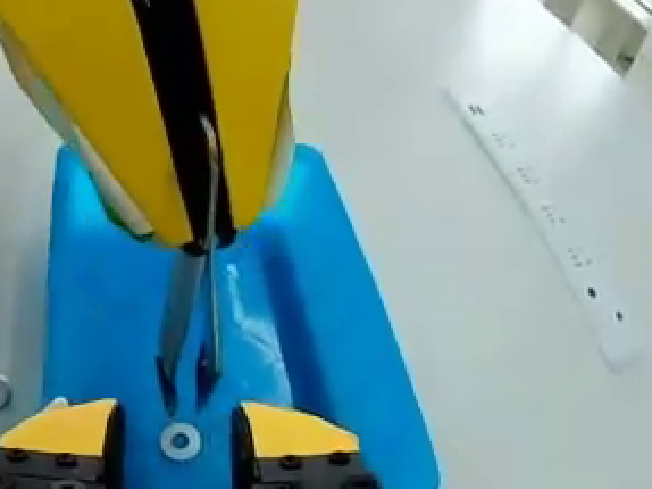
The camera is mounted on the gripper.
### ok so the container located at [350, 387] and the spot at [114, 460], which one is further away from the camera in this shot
It would be the container located at [350, 387].

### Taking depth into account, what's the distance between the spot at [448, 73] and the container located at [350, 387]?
About 0.378m apart.

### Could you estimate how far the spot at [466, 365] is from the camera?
The depth is 0.248m.

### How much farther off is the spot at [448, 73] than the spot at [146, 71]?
0.412m more distance.

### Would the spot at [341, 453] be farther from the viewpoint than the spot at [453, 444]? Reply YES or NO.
NO

